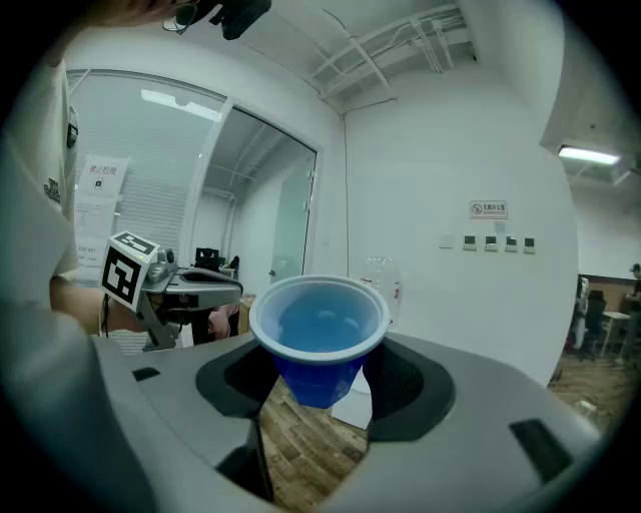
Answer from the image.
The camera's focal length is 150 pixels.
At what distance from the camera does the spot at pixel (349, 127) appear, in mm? Roughly 1458 mm.
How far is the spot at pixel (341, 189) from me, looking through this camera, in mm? Its depth is about 1467 mm.
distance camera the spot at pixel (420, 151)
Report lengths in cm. 93.9 cm, roughly.
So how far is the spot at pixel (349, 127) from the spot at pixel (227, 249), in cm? About 405.3 cm, straight-line.
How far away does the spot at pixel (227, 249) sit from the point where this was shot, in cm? I'd say 387.3 cm.
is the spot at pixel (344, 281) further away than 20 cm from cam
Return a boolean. false
